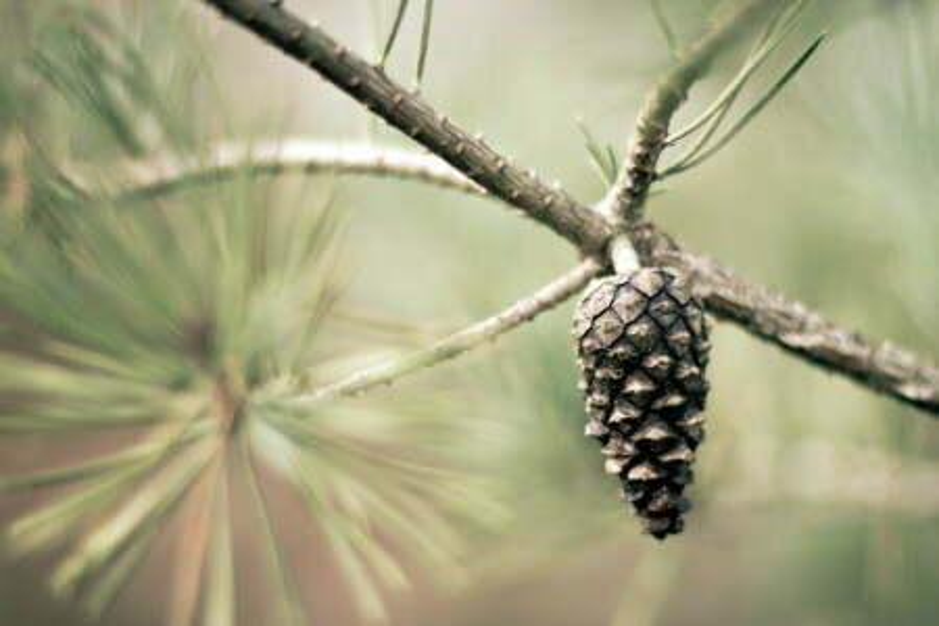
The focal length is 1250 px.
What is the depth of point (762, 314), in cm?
26.1
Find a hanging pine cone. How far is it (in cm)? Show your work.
Position in the image: (645, 387)
Edges: (635, 272), (660, 537)
Apparent span = sqrt((660 - 635)^2 + (537 - 272)^2) = 266 px
True span: about 4.8 cm
Distance = focal length * true span / apparent span = 1250 * 4.8 / 266 = 22.6 cm
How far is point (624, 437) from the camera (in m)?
0.228
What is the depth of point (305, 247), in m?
0.319
